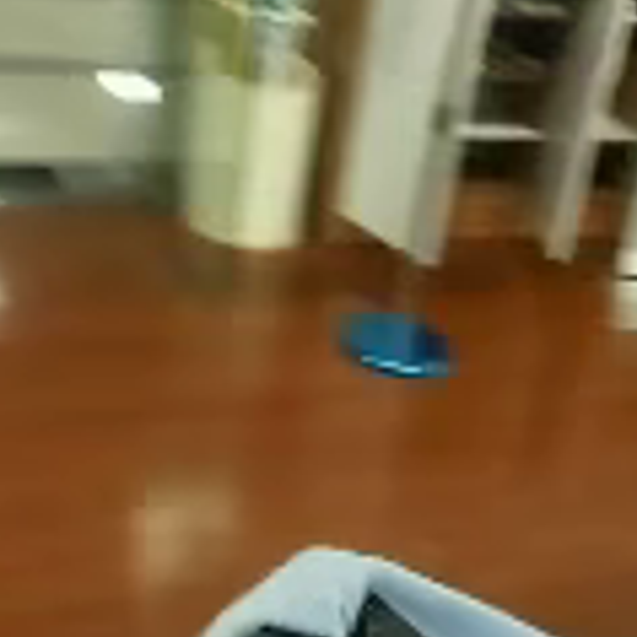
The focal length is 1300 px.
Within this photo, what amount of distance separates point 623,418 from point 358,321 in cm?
49.8

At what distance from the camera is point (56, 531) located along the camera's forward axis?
5.645 feet

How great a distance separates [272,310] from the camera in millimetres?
2345

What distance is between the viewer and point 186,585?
5.449 feet

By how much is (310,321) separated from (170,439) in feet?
1.54

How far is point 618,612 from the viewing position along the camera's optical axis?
172.6cm

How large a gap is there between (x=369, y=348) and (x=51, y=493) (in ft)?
2.28

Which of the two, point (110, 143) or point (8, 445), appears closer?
point (8, 445)

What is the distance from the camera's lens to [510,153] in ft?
9.29

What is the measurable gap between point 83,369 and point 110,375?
0.04m

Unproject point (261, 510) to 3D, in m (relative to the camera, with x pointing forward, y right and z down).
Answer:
(1.828, -0.081, 0.271)

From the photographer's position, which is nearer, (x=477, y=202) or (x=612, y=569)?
(x=612, y=569)

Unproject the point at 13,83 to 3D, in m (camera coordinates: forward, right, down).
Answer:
(2.517, -0.573, -0.440)

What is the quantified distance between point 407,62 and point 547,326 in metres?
0.56

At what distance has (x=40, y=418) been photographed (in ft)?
6.39

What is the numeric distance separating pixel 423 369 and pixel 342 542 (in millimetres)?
530

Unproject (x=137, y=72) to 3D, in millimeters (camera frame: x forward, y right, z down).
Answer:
(2603, -352, -477)

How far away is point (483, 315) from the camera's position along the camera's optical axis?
7.992 ft

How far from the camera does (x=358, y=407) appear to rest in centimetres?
210.2

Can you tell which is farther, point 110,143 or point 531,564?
point 110,143

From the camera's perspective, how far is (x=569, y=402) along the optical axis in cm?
221.5
